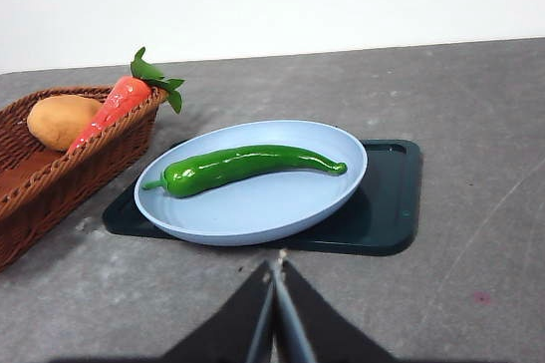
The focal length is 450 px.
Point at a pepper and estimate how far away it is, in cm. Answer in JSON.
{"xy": [244, 166], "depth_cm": 40.5}
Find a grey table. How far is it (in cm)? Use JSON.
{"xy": [506, 148], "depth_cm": 40.5}
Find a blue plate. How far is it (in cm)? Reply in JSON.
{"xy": [247, 211], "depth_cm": 37.3}
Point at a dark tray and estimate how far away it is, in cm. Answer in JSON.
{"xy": [388, 208], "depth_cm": 35.1}
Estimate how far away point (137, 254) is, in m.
0.36
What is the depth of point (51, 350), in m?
0.28
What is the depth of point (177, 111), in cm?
54.2
